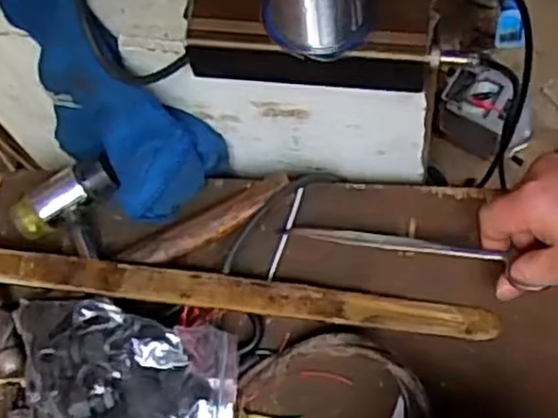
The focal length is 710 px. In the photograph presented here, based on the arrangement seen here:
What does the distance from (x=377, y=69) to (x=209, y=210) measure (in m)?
0.17

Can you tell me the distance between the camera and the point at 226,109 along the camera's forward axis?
1.648 feet

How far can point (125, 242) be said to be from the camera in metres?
0.52

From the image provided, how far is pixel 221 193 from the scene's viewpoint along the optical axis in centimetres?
52.1

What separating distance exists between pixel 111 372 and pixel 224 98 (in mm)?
190

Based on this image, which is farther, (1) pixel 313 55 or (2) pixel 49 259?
(2) pixel 49 259

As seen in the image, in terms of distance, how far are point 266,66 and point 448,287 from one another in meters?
0.19

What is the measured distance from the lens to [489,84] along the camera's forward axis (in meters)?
1.07

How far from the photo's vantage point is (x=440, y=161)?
3.800 ft

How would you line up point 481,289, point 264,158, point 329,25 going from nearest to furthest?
point 329,25 → point 481,289 → point 264,158

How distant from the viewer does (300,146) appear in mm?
529

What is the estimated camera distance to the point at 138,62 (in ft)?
1.52

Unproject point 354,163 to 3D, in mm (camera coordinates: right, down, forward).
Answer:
(58, -35, 537)

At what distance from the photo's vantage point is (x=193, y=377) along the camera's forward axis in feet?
1.45

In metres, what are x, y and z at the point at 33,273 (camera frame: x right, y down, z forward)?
(-0.157, 0.041, 0.478)

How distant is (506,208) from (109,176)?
10.69 inches

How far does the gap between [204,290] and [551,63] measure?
0.90 meters

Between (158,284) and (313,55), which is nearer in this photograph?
(313,55)

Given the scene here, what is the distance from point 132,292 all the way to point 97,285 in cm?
2.3

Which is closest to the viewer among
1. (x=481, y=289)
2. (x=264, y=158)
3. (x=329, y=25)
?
(x=329, y=25)

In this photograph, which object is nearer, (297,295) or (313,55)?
(313,55)

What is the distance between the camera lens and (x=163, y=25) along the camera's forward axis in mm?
458

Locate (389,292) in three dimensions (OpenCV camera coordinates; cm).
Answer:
(7.6, 5.8, 48.6)
